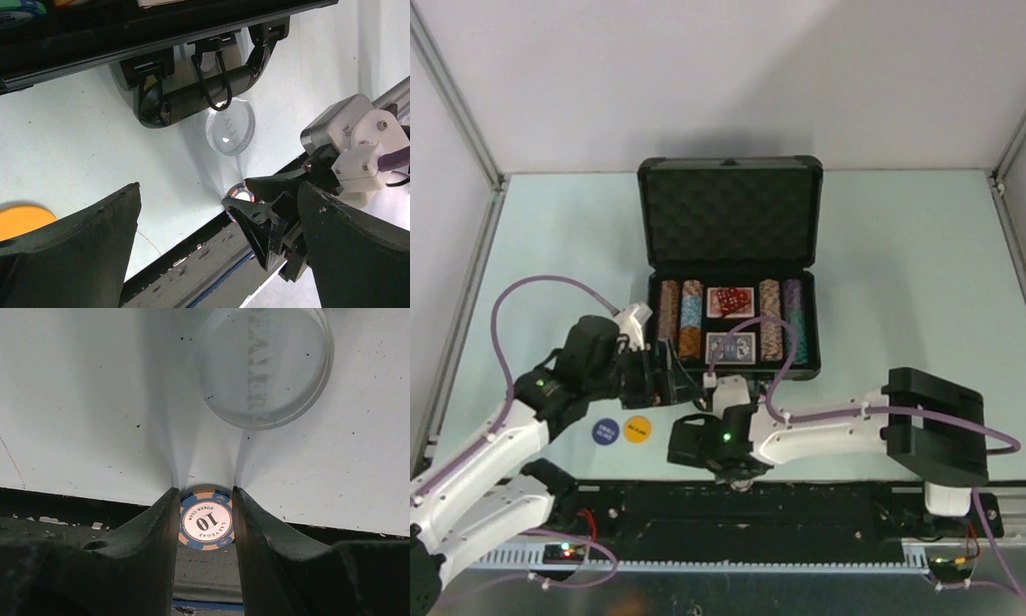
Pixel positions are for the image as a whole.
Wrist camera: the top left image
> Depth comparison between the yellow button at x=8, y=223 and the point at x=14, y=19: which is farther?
Between the point at x=14, y=19 and the yellow button at x=8, y=223, the one that lies farther from the camera is the yellow button at x=8, y=223.
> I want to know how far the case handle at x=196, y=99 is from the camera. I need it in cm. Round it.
The z-distance from the camera to the case handle at x=196, y=99 is 23 cm.
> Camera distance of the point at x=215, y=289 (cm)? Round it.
From where the picture was taken, the point at x=215, y=289 is about 32 cm away.
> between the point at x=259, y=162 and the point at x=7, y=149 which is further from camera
Of the point at x=259, y=162 and the point at x=7, y=149, the more remote from the camera is the point at x=259, y=162.
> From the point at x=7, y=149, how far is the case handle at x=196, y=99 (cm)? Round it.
The vector from the point at x=7, y=149 to the case handle at x=196, y=99 has a length of 13 cm.
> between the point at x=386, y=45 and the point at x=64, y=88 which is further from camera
As for the point at x=386, y=45 and the point at x=64, y=88, the farther away is the point at x=386, y=45.
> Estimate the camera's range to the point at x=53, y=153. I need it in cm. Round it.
The distance from the camera to the point at x=53, y=153 is 19 cm.
